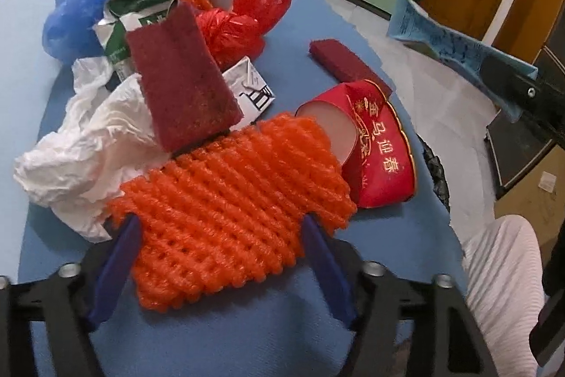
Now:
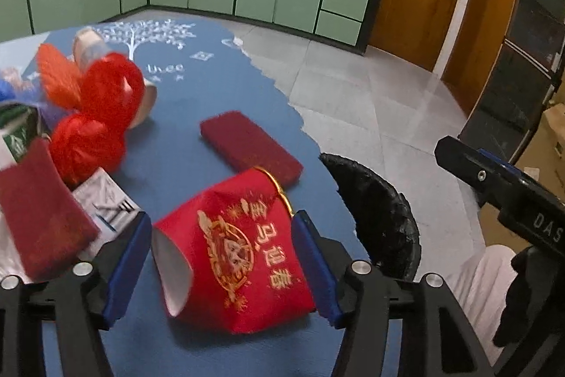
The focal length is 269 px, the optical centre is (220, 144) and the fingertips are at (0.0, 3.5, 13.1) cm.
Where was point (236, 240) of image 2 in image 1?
[361, 129]
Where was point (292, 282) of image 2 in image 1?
[399, 168]
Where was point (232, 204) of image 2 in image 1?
[358, 100]
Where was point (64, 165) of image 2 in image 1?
[212, 48]
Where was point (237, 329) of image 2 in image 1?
[361, 200]
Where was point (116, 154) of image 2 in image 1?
[257, 48]
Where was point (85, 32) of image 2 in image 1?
out of view
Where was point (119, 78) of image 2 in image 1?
out of view
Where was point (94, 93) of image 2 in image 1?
out of view
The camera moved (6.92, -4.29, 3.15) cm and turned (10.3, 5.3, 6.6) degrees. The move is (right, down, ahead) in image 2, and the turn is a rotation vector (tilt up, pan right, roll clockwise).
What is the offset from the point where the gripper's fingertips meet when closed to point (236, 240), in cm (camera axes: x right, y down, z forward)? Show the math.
Same point in image 1: (361, 129)
Lens distortion: too large to triangulate
Depth ≈ 13.3 cm
Right of the camera ≈ 0.8 cm
Down from the camera ≈ 5.0 cm
Offset = (right, down, depth) - fingertips = (0.8, 5.0, 13.3) - (0.0, 3.5, 13.1) = (0.8, 1.5, 0.2) cm
If I closed now, would that point be between the fingertips? maybe
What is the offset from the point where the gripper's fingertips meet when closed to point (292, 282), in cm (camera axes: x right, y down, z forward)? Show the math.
Same point in image 1: (399, 168)
Lens distortion: too large to triangulate
Depth ≈ 12.1 cm
Right of the camera ≈ 3.7 cm
Down from the camera ≈ 7.0 cm
Offset = (right, down, depth) - fingertips = (3.7, 7.0, 12.1) - (0.0, 3.5, 13.1) = (3.7, 3.5, -1.0) cm
If I closed now, would that point be between the fingertips? no
